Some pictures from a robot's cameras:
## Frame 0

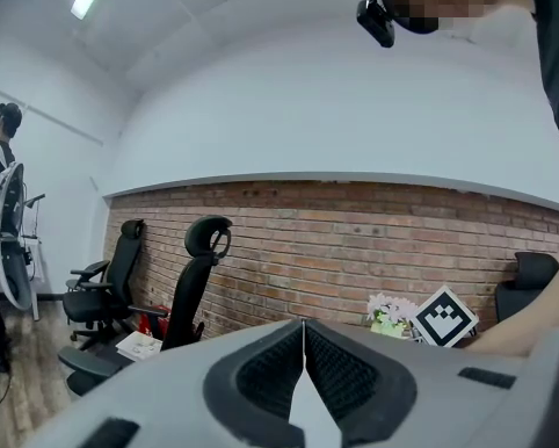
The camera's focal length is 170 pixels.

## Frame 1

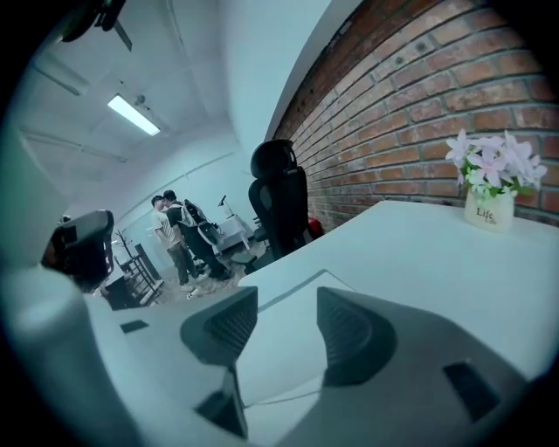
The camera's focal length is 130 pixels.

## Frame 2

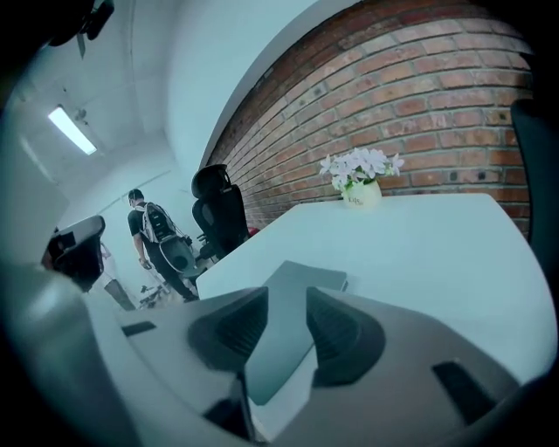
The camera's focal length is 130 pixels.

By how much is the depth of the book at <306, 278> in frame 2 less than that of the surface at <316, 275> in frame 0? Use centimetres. 57.1
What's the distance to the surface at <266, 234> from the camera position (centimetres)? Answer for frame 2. 52.6
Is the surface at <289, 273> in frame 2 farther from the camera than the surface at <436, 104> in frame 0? No
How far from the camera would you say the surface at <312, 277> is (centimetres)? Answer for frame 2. 22.1
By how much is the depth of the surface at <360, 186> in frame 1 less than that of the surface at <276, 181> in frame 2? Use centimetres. 22.7
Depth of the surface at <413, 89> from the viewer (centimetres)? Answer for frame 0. 63.6
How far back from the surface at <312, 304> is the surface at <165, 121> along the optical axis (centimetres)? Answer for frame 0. 69.7
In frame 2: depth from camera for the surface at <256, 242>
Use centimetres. 50.3
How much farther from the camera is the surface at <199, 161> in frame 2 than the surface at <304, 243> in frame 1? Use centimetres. 43.3
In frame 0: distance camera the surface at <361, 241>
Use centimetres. 74.9
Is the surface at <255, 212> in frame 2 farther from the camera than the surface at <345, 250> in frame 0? Yes
